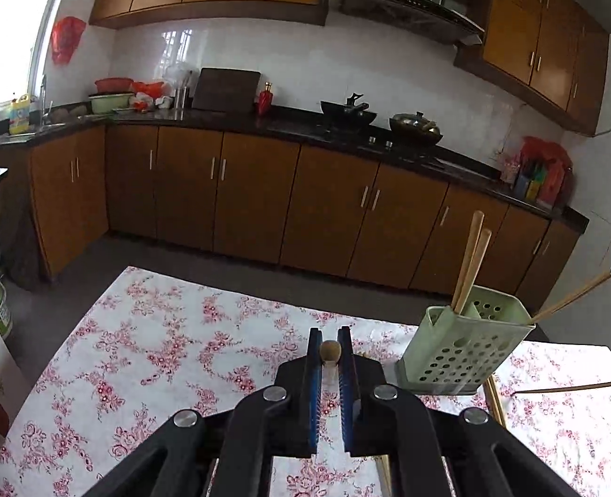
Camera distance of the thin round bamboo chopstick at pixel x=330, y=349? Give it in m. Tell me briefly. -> Looks like 0.12 metres.
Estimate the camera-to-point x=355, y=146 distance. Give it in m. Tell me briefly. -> Point x=355, y=146 sits about 1.27 metres away.
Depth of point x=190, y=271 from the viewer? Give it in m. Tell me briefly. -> The depth is 1.45 metres.
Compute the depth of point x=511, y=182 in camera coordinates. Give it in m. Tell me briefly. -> It's 1.64 metres away.
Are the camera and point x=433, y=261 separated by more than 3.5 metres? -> No
